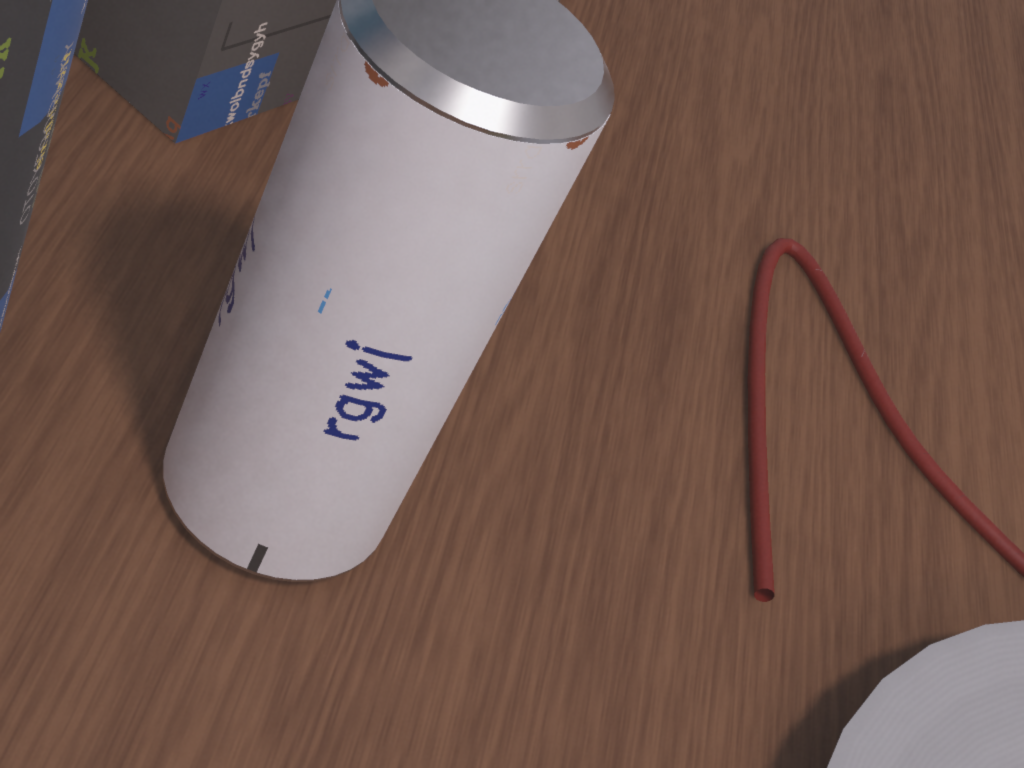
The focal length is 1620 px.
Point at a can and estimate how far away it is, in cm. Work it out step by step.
Location: (378, 271)
Endpoints: (250, 228), (497, 322)
Size in the image = sqrt((497 - 250)^2 + (322 - 228)^2) = 264 px
Real size ≈ 5.1 cm
Depth = focal length * real size / size in the image = 1620 * 5.1 / 264 = 31.3 cm
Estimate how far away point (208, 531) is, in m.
0.35
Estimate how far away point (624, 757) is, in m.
0.36
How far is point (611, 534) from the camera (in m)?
0.41
